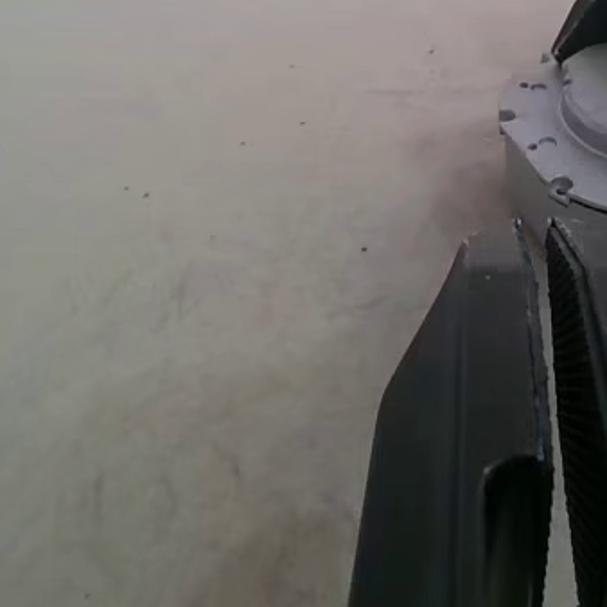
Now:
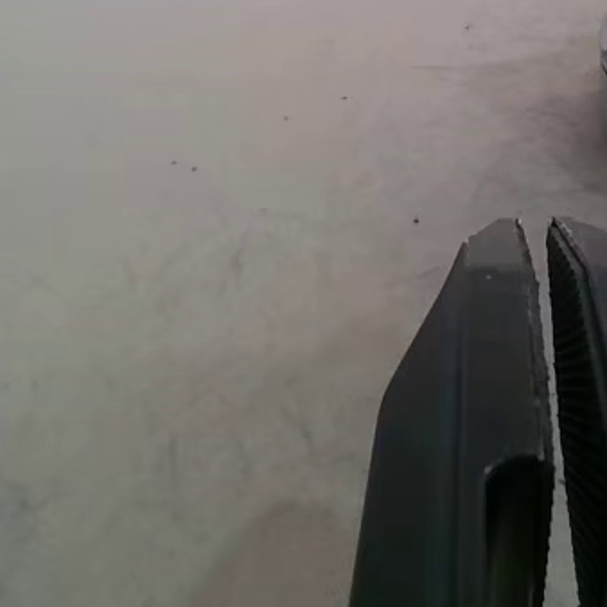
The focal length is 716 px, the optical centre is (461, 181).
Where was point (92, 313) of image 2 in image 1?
[30, 342]
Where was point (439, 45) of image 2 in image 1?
[401, 70]
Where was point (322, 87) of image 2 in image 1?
[281, 111]
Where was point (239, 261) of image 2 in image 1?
[183, 289]
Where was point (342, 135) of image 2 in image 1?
[297, 161]
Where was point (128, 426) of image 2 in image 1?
[56, 460]
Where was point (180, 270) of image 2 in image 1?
[123, 298]
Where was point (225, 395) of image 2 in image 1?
[157, 429]
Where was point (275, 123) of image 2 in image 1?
[231, 148]
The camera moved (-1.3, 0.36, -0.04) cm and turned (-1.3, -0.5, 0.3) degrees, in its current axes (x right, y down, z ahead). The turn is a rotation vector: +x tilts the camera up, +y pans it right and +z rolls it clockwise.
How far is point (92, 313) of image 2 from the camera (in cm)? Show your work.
Same point in image 1: (30, 342)
Lens distortion: small
Corrected for the turn = (30, 342) rotated by (1.3, 0.5, -0.3) degrees = (41, 326)
Parallax in x = 41 - 92 = -51 px
Pixels from centre = 41 - 461 = -420 px
Depth = (focal length · move right - pixels from centre · move ahead) / parallax = (716 · (-1.3) - (-420) · (-0.04)) / (-51) = (-930.8 - 16.8) / (-51) = -947.6 / (-51) = 18.6 cm
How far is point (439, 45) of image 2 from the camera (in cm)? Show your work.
Same point in image 1: (401, 70)
Lens distortion: small
Corrected for the turn = (401, 70) rotated by (1.3, 0.5, -0.3) degrees = (406, 54)
Parallax in x = 406 - 439 = -33 px
Pixels from centre = 406 - 461 = -55 px
Depth = (focal length · move right - pixels from centre · move ahead) / parallax = (716 · (-1.3) - (-55) · (-0.04)) / (-33) = (-930.8 - 2.2) / (-33) = -933 / (-33) = 28.3 cm
